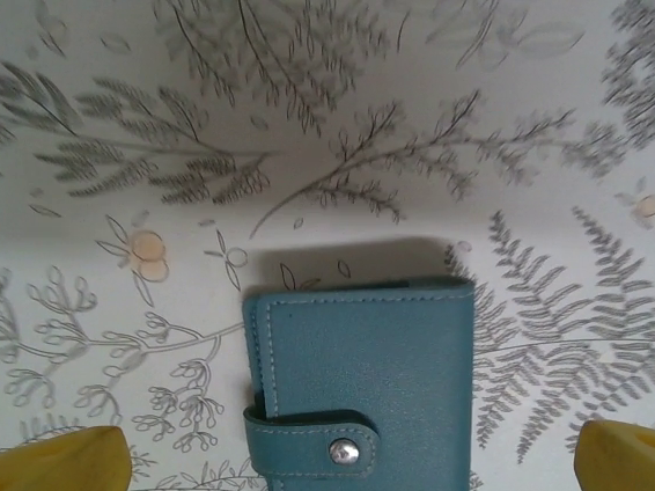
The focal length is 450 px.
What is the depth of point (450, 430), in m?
0.15
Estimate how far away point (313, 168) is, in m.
0.15
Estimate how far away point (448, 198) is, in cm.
15.3
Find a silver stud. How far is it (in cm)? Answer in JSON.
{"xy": [343, 451], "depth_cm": 14.6}
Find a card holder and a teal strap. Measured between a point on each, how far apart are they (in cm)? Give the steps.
Card holder: at (358, 419), depth: about 14.8 cm
Teal strap: at (286, 451), depth: about 14.9 cm
Gap across the image: about 2.6 cm
Depth gap = 14.9 - 14.8 = 0.1 cm
Straight-line distance = sqrt(gap across the image^2 + depth gap^2) = sqrt(2.6^2 + 0.1^2) = 2.6 cm
